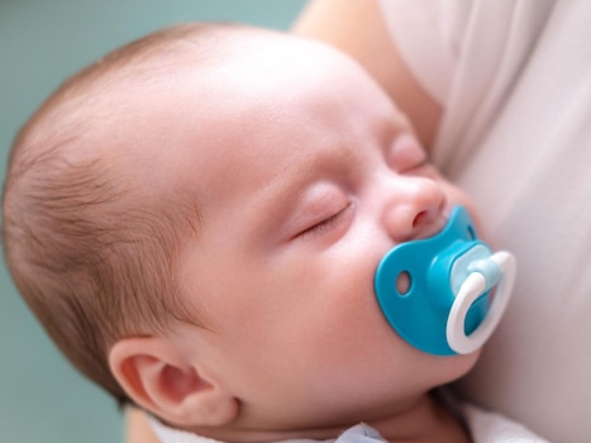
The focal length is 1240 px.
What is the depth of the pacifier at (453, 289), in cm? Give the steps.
Edge pixels: (507, 252), (413, 347)
True size ≈ 3.5 cm
Size in the image = sqrt((507 - 413)^2 + (347 - 252)^2) = 134 px
Distance from the camera = focal length * true size / size in the image = 1240 * 3.5 / 134 = 32.4 cm
